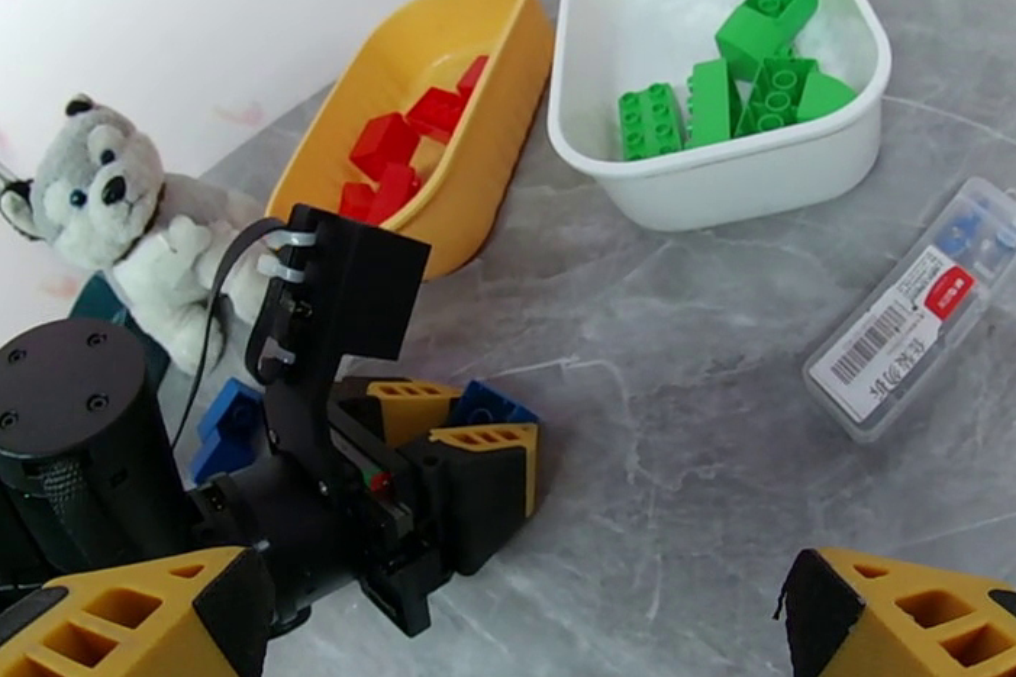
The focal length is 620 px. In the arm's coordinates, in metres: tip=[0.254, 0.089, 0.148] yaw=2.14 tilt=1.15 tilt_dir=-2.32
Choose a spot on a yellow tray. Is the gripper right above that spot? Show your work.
Yellow tray: at (497, 129)
Going straight down, the gripper lands at: (717, 616)
Error right in the picture ≈ -0.077 m
Error up in the picture ≈ 0.263 m
Picture right, in the arm's axes = (cos(yaw), sin(yaw)) = (cos(2.14), sin(2.14)) = (-0.539, 0.842)
Picture up, in the arm's axes = (-sin(yaw), cos(yaw)) = (-0.842, -0.539)
Move = error right · picture right + error up · picture up = -0.077 · (-0.539, 0.842) + 0.263 · (-0.842, -0.539) = (-0.180, -0.207) m
New position = tip + move = (0.254, 0.089) + (-0.180, -0.207) = (0.074, -0.118) m
Length of the move = √((-0.180)² + (-0.207)²) = 0.274 m
Lined up (within 0.02 m)? 0.274 ≥ 0.02, so no
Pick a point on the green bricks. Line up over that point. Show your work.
Green bricks: at (741, 70)
Going straight down, the gripper lands at: (717, 616)
Error right in the picture ≈ 0.066 m
Error up in the picture ≈ 0.262 m
Picture right, in the arm's axes = (cos(yaw), sin(yaw)) = (cos(2.14), sin(2.14)) = (-0.539, 0.842)
Picture up, in the arm's axes = (-sin(yaw), cos(yaw)) = (-0.842, -0.539)
Move = error right · picture right + error up · picture up = 0.066 · (-0.539, 0.842) + 0.262 · (-0.842, -0.539) = (-0.256, -0.086) m
New position = tip + move = (0.254, 0.089) + (-0.256, -0.086) = (-0.002, 0.003) m
Length of the move = √((-0.256)² + (-0.086)²) = 0.270 m
Lined up already (within 0.02 m)? 0.270 ≥ 0.02, so no
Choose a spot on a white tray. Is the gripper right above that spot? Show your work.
White tray: at (739, 192)
Going straight down, the gripper lands at: (717, 616)
Error right in the picture ≈ 0.042 m
Error up in the picture ≈ 0.161 m
Picture right, in the arm's axes = (cos(yaw), sin(yaw)) = (cos(2.14), sin(2.14)) = (-0.539, 0.842)
Picture up, in the arm's axes = (-sin(yaw), cos(yaw)) = (-0.842, -0.539)
Move = error right · picture right + error up · picture up = 0.042 · (-0.539, 0.842) + 0.161 · (-0.842, -0.539) = (-0.158, -0.051) m
New position = tip + move = (0.254, 0.089) + (-0.158, -0.051) = (0.096, 0.038) m
Length of the move = √((-0.158)² + (-0.051)²) = 0.166 m
Lined up (within 0.02 m)? 0.166 ≥ 0.02, so no
